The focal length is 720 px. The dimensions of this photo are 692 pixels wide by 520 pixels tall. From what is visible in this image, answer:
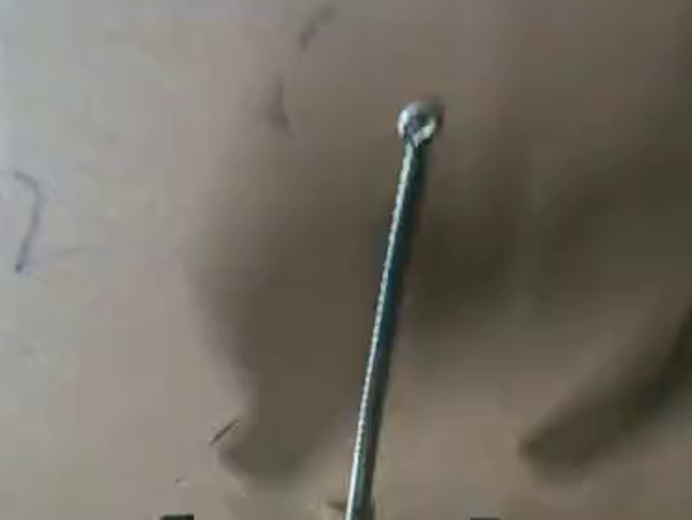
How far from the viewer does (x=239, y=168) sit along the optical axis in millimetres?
117

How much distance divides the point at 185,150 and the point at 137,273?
0.089 feet

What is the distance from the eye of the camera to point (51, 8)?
0.333ft

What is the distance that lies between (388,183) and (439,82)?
0.061 ft

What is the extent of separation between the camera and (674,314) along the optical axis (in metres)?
0.135

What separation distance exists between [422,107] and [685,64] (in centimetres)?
3.9

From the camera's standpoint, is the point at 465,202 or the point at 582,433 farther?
the point at 582,433

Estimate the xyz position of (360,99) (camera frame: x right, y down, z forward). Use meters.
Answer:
(0.002, -0.024, 0.109)

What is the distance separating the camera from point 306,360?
142 millimetres

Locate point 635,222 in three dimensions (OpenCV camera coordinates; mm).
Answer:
(50, -6, 123)

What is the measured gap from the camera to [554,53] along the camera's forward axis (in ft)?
0.344

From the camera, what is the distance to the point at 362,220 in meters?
0.123

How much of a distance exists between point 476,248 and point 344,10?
47 millimetres

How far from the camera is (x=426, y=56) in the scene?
105 mm

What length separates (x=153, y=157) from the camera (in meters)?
0.115

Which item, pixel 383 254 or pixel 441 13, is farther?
pixel 383 254

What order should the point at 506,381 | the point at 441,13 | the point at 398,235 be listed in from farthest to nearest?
the point at 506,381
the point at 398,235
the point at 441,13

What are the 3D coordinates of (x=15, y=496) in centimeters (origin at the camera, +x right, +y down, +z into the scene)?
(-7.7, 5.5, 16.8)

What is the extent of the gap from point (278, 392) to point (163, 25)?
0.076 m

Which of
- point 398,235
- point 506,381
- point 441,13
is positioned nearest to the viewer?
point 441,13

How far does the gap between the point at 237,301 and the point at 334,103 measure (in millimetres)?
43

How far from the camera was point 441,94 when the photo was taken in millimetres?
109
